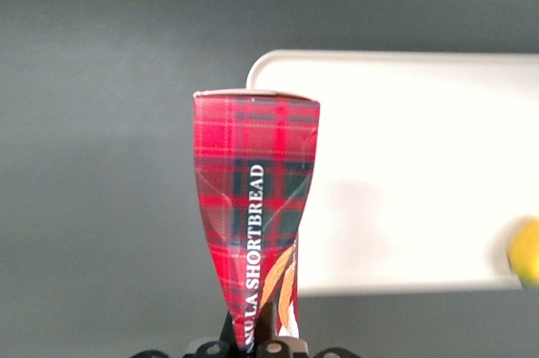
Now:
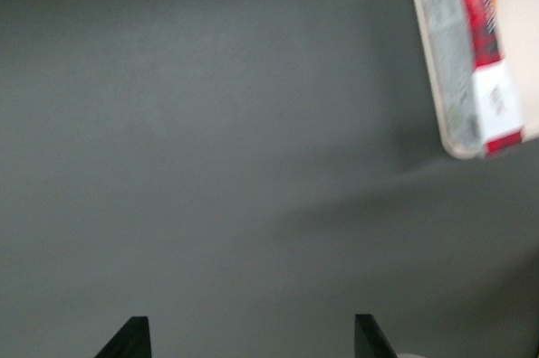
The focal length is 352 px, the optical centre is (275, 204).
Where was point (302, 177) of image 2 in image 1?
[78, 267]
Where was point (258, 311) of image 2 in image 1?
out of view
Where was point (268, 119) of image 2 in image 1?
[50, 190]
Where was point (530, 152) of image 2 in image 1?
[341, 309]
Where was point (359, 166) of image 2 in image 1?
[149, 273]
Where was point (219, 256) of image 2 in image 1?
out of view
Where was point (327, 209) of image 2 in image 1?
[102, 310]
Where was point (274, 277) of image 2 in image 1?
out of view
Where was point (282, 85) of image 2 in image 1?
[76, 157]
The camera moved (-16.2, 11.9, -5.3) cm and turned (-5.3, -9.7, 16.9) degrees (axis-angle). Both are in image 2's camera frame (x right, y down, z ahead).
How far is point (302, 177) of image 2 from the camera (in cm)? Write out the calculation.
Same point in image 1: (78, 267)
Lens distortion: small
Without the rotation = (78, 267) rotated by (5.3, 9.7, -16.9) degrees = (171, 272)
Parallax in x = 171 − 302 = -131 px
Pixels from centre = 171 − 275 = -104 px
Depth = (focal length × move right − pixels from centre × move ahead) / parallax = (352 × (-16.2) − (-104) × (-5.3)) / (-131) = (-5702.4 − 551.2) / (-131) = -6253.6 / (-131) = 47.7 cm
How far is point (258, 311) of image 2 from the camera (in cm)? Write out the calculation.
Same point in image 1: out of view, so can't triangulate
Depth by eye ≈ 53.2 cm
